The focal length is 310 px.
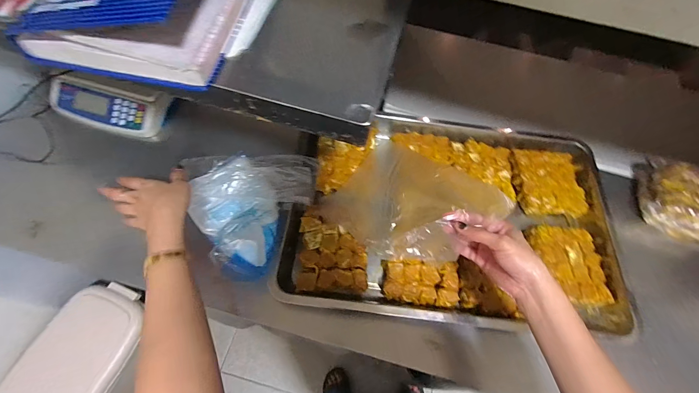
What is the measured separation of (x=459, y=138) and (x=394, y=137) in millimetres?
139

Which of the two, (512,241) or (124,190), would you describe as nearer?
(512,241)

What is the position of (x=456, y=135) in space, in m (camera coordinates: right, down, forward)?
(0.223, -0.128, 0.645)

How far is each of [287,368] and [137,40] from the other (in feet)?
3.91

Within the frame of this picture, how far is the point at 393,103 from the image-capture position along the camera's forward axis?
71.0 cm

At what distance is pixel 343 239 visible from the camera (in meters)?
0.52

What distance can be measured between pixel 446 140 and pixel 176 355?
560mm

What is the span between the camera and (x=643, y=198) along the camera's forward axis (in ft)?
2.00

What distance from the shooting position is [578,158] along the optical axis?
2.018 ft

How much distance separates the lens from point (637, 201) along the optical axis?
24.48 inches

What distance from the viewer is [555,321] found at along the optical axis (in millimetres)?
336

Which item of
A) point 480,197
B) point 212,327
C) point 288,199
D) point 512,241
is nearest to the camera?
point 512,241

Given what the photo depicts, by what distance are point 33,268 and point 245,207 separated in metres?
0.69

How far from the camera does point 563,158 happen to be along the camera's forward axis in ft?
2.02

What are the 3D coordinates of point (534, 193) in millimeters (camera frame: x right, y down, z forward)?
(349, -6, 584)

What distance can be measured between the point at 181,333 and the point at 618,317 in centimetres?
63.2

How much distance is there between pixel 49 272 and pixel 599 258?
4.130 ft

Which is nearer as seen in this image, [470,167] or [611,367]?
[611,367]

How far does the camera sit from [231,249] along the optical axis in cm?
49.5

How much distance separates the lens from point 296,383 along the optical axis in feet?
3.73

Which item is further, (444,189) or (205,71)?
(444,189)

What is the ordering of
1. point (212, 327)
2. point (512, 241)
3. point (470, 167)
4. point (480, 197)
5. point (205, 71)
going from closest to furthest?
point (205, 71) → point (512, 241) → point (480, 197) → point (470, 167) → point (212, 327)

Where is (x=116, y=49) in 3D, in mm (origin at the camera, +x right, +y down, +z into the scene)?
(-211, -133, 279)
